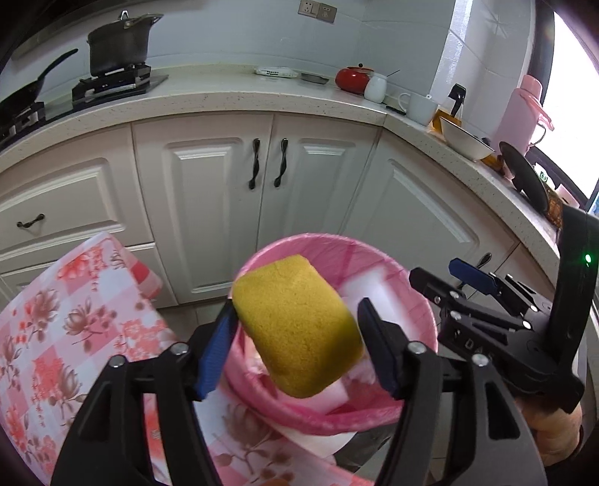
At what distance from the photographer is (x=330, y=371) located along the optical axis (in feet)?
0.345

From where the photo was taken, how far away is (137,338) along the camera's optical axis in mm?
212

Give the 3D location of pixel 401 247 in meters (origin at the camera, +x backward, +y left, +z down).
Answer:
(-0.569, -0.272, 0.004)

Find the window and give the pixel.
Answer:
[573, 112]

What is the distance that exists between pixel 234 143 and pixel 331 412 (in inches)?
19.37

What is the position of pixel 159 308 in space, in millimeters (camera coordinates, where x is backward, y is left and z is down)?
(-764, 543, 245)

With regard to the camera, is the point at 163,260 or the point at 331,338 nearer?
the point at 331,338

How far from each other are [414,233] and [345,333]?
1.614ft

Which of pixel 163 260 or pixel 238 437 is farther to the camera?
pixel 163 260

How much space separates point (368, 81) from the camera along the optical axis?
0.623m

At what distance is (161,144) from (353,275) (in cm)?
43.0

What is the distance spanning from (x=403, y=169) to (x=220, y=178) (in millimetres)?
441

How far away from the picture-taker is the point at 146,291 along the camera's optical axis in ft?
1.532

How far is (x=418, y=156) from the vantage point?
45.6cm

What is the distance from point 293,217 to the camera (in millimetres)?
674

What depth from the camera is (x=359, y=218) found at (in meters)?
0.709

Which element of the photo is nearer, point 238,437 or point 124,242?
point 238,437

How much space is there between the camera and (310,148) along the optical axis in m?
0.523
